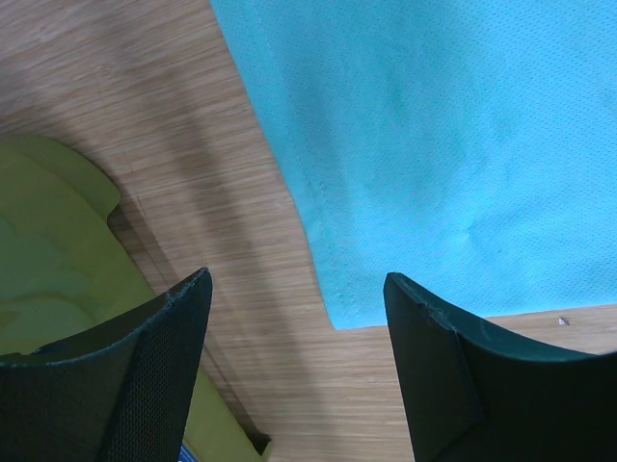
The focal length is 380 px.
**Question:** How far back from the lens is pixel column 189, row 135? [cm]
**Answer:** About 18.5 centimeters.

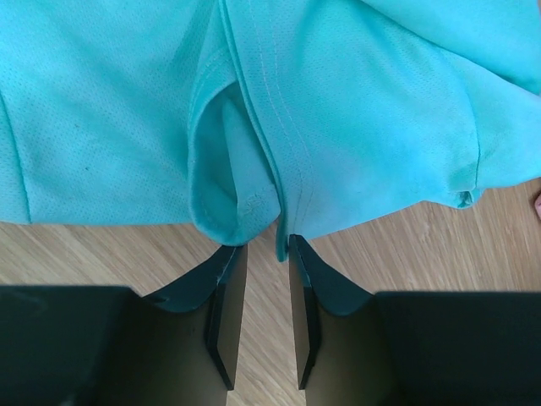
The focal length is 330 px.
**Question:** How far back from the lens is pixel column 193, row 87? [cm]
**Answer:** About 13.6 centimeters.

